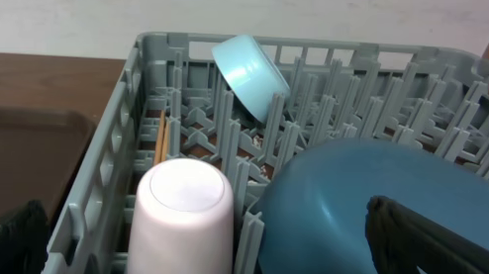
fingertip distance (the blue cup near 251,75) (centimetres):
27.7
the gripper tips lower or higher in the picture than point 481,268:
higher
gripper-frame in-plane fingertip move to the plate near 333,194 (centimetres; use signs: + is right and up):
(8.3, -6.2)
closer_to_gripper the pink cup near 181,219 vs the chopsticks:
pink cup
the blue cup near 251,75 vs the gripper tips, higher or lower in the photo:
higher
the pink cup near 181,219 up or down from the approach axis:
down
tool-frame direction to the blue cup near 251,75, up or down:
down
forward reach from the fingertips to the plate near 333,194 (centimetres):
8.9
